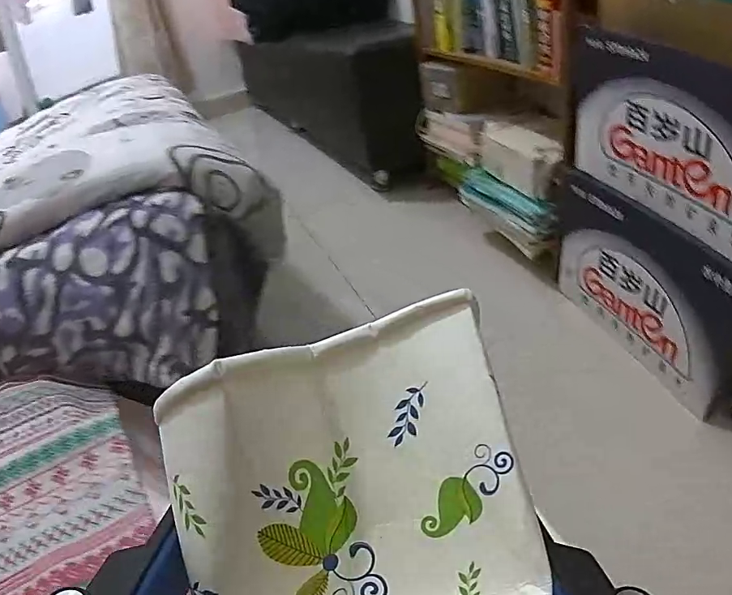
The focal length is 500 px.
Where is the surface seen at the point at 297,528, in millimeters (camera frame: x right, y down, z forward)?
(-14, 46, 91)

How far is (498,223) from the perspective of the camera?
0.920m

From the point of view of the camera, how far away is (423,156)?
1.226m

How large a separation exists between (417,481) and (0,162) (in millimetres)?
1186

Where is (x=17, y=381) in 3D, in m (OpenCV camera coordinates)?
(-0.387, 0.078, 0.452)

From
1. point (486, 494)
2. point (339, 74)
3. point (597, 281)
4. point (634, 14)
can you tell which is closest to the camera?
point (486, 494)

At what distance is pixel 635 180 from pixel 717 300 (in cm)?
20.1

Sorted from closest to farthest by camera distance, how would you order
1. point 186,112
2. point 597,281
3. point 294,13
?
1. point 597,281
2. point 186,112
3. point 294,13

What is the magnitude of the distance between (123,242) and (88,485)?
264 millimetres

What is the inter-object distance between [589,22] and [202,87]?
6.824 feet

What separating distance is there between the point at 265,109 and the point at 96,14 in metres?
1.200

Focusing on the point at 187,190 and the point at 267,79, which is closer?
the point at 187,190

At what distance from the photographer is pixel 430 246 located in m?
1.036

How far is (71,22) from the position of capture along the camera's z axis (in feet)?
6.635

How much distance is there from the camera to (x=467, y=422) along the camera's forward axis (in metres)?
0.097

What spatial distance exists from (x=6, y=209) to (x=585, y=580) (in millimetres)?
665

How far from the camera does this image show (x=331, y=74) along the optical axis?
46.06 inches

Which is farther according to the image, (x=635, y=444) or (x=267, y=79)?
(x=267, y=79)

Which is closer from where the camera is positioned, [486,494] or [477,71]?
[486,494]

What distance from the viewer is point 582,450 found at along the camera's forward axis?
23.53 inches

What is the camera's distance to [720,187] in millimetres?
487

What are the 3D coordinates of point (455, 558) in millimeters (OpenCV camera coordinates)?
(18, 50, 87)

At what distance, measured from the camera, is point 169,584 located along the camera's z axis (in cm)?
8.1
